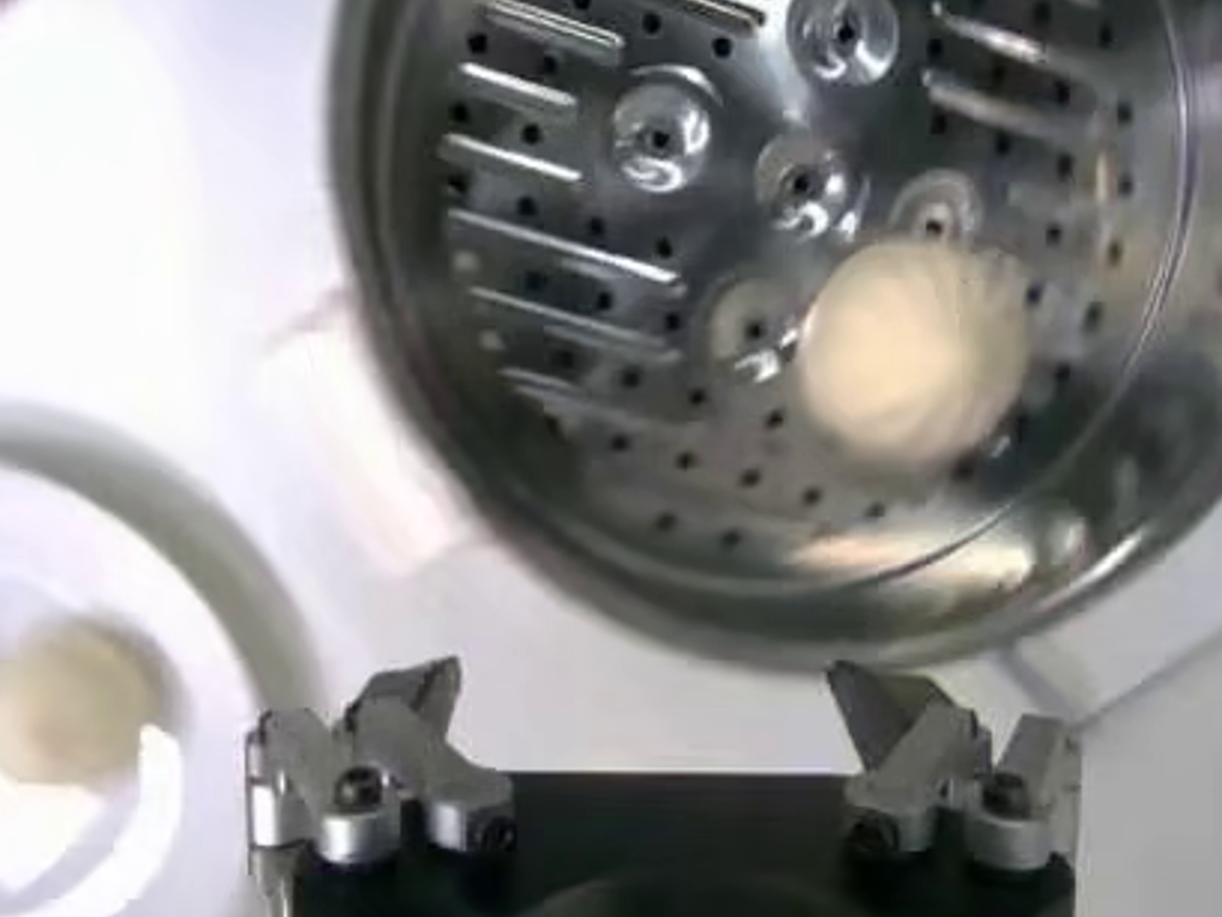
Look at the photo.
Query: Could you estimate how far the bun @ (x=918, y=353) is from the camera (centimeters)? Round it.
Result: 31 cm
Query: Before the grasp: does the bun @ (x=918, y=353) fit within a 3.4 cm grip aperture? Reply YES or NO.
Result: NO
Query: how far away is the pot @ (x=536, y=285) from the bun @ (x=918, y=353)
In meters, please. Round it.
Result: 0.13 m
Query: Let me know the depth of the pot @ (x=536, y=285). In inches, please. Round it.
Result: 13 in
